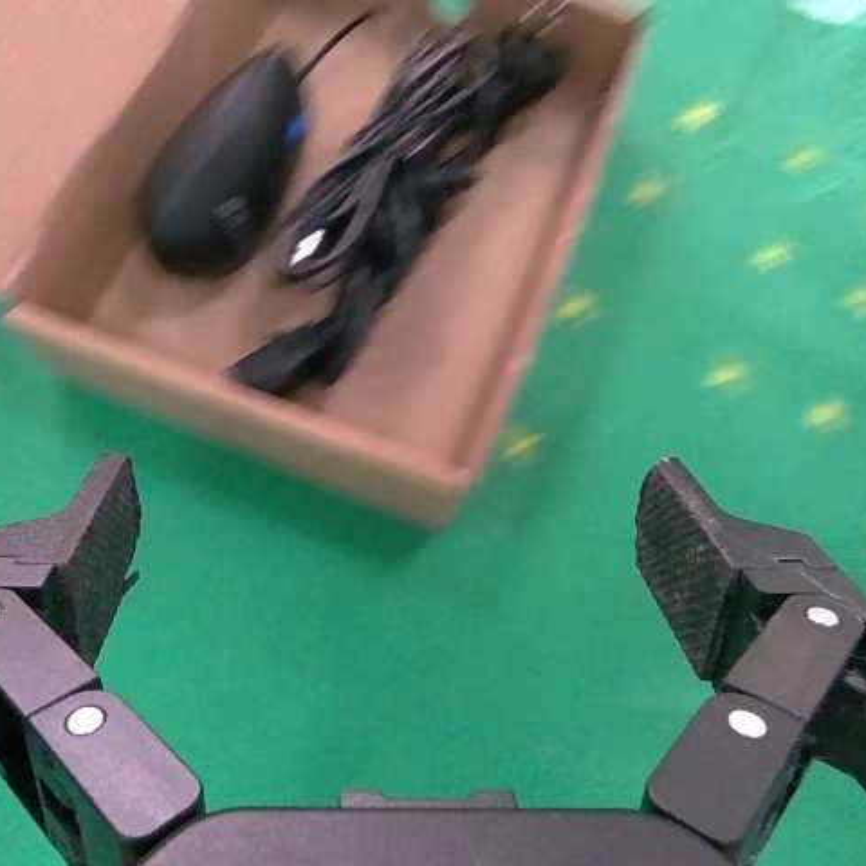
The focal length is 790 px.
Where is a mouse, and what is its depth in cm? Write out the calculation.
Position in the image: (224, 163)
Edges: (171, 269), (286, 54)
Size in the image = sqrt((286 - 171)^2 + (269 - 54)^2) = 244 px
True size: about 9.8 cm
Depth = focal length * true size / size in the image = 790 * 9.8 / 244 = 31.7 cm
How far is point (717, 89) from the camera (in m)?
0.37
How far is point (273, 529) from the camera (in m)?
0.30
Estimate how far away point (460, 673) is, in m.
0.28
